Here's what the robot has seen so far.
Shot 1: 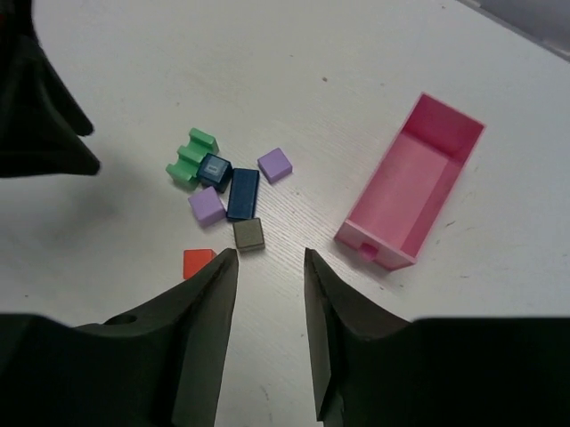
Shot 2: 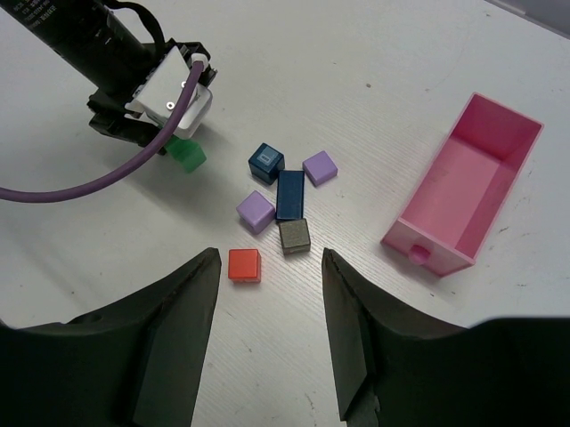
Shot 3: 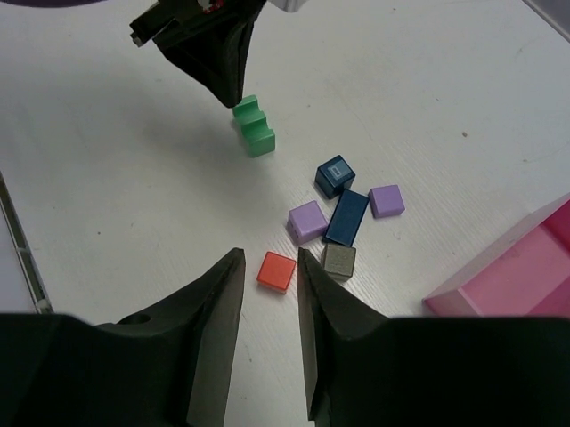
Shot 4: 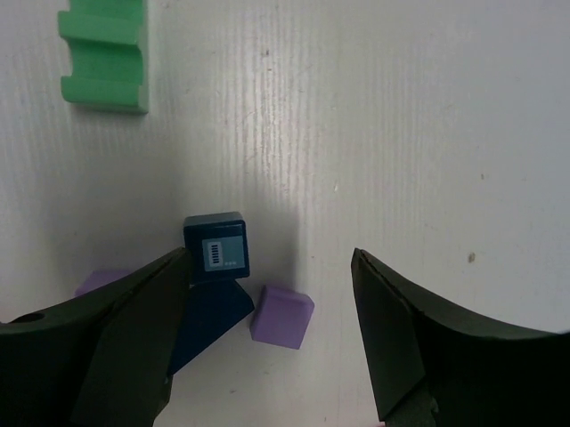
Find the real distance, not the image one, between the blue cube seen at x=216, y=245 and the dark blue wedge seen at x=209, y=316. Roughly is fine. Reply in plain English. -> They're about 5 cm apart.
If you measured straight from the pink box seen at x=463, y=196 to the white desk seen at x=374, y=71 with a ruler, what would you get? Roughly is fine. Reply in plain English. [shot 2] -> Close to 20 cm.
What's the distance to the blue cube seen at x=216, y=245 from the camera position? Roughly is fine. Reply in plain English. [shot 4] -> Looks like 17 cm.
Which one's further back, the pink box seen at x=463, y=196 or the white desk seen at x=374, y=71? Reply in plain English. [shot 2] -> The white desk lies farther out.
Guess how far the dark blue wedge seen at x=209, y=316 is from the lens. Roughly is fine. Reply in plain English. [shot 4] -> Depth: 19 cm.
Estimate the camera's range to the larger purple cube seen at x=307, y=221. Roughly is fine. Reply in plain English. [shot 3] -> 34 cm.
